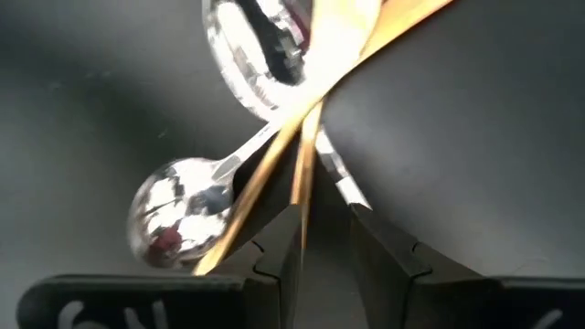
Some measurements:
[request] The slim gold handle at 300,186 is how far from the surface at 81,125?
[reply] roughly 11.6 cm
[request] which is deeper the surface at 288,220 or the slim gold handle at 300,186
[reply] the slim gold handle at 300,186
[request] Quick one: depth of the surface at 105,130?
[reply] roughly 14.7 cm
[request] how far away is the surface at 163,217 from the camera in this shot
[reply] roughly 12.9 cm
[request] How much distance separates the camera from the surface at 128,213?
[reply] roughly 14.7 cm
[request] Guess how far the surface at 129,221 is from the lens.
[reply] roughly 13.7 cm
